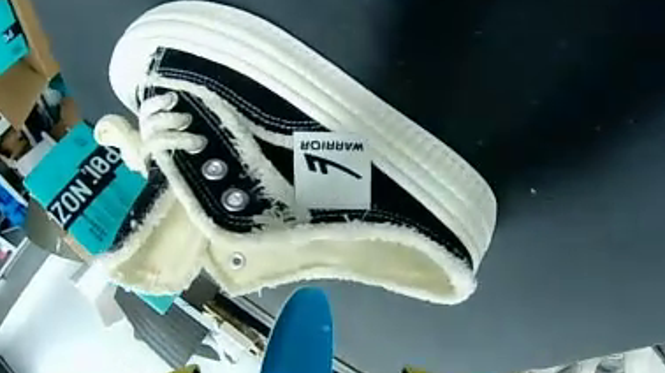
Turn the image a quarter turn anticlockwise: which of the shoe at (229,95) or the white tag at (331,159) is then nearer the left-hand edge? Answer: the shoe
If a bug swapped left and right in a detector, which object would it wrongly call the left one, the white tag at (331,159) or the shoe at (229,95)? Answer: the white tag
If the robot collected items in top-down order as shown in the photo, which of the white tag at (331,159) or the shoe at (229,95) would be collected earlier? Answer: the shoe
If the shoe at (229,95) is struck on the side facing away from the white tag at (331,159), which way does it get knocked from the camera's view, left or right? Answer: right
